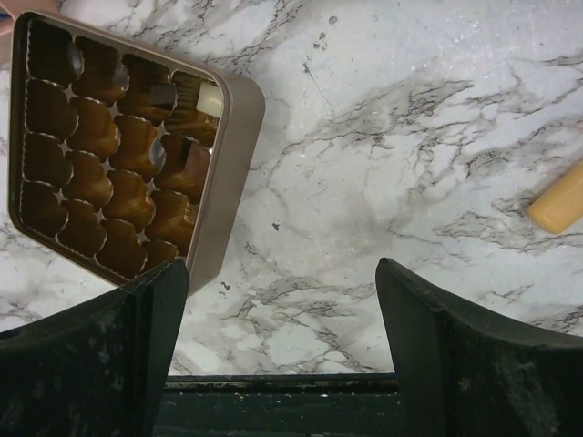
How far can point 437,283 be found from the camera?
26.4 centimetres

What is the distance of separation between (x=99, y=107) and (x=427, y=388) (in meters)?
0.288

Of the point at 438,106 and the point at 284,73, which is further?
the point at 284,73

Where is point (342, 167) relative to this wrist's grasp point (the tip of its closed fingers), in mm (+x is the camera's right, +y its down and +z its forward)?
(41, -59, 117)

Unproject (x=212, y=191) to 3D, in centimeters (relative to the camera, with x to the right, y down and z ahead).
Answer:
(-5.7, -2.0, 24.8)

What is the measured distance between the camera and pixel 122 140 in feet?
0.891

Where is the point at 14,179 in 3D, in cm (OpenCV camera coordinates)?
(-23.9, -3.5, 30.0)

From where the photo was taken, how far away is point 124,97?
0.260 meters

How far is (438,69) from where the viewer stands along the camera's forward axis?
23.0 centimetres

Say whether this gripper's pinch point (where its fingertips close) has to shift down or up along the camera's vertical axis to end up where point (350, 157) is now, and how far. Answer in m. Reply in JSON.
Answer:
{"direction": "up", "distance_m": 0.067}

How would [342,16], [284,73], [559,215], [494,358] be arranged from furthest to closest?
[284,73], [342,16], [559,215], [494,358]

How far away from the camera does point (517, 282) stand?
0.246 meters

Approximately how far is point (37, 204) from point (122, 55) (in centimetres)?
16.2

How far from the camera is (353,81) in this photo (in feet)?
0.815

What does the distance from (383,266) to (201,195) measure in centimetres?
16.4

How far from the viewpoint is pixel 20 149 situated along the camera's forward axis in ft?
0.965

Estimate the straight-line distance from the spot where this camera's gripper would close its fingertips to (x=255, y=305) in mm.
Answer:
183

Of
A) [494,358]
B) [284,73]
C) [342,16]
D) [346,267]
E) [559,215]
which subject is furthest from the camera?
[346,267]

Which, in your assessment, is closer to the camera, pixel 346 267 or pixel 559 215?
pixel 559 215

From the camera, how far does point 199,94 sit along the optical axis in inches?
10.35

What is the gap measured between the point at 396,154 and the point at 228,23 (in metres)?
0.160

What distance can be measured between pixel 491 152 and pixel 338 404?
0.806ft

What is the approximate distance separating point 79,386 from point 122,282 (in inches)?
9.29

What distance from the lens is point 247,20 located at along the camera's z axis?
26.1 centimetres

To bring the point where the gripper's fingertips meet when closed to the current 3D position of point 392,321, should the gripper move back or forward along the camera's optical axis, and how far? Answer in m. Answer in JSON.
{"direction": "back", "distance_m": 0.024}

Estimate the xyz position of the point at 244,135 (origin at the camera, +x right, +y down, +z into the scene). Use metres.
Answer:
(-0.036, -0.062, 0.259)

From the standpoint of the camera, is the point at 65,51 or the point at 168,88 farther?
the point at 65,51
